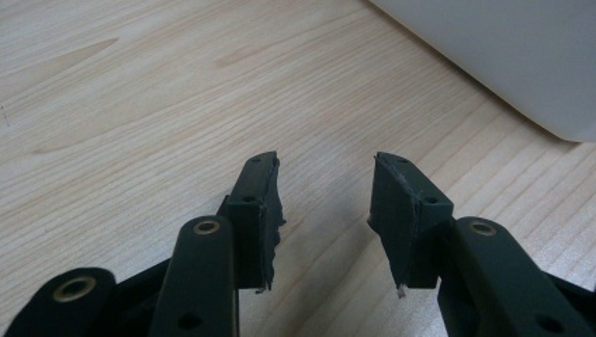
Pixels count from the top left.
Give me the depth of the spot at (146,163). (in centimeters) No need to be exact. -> 13 cm.
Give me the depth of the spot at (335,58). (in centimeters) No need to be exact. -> 16 cm.
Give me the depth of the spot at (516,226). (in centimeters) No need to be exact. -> 11 cm.
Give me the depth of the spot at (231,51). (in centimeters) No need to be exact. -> 16 cm.
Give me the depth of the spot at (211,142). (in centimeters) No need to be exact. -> 13 cm.
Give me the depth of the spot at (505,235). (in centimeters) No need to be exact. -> 7 cm.
